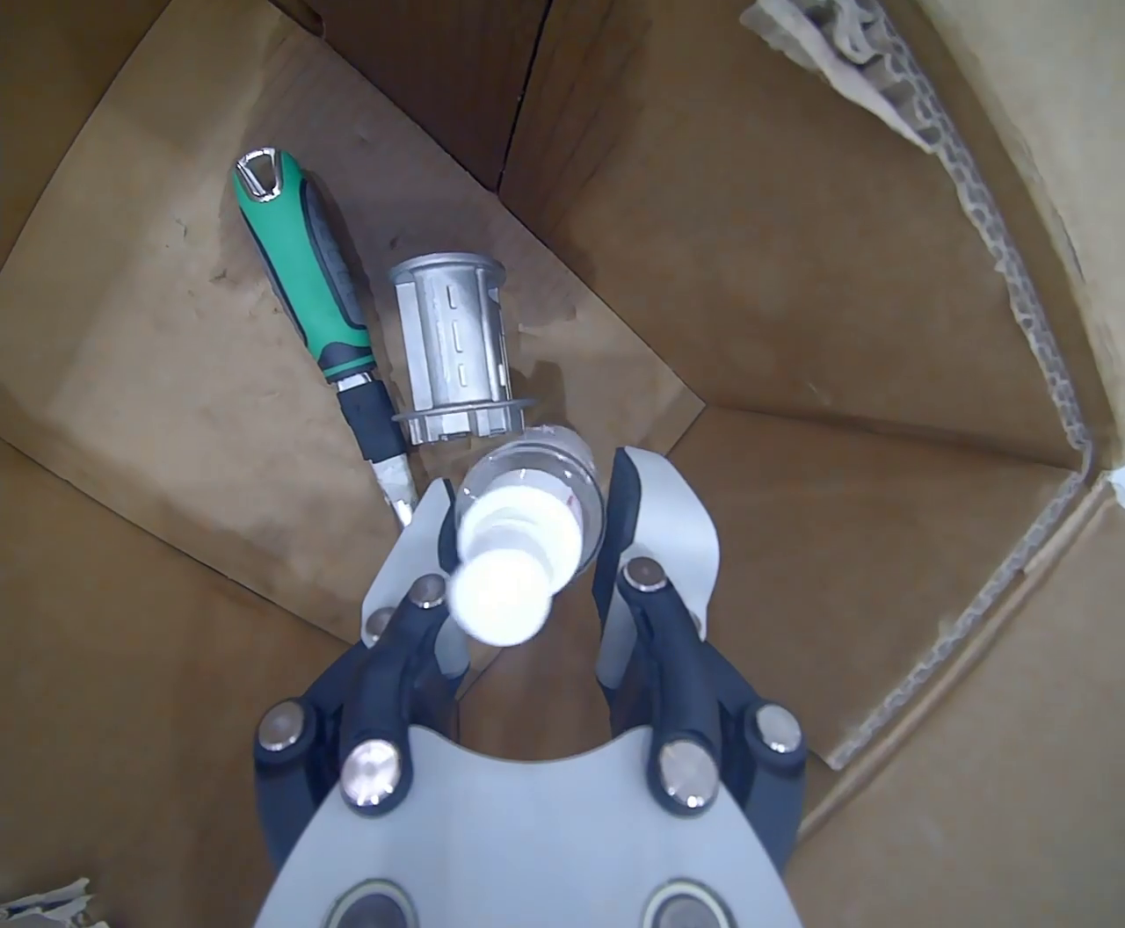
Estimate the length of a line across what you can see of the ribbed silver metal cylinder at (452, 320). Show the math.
True size: about 6.5 cm
Edges: (445, 253), (465, 436)
Size in the image = sqrt((465 - 445)^2 + (436 - 253)^2) = 184 px
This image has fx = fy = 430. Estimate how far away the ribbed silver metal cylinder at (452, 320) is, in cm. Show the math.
Depth = focal length * true size / size in the image = 430 * 6.5 / 184 = 15.2 cm
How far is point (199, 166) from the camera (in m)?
0.161
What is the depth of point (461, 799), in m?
0.061
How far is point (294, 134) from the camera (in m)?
0.164
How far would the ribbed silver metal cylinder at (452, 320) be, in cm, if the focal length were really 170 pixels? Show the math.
Depth = focal length * true size / size in the image = 170 * 6.5 / 184 = 6.0 cm
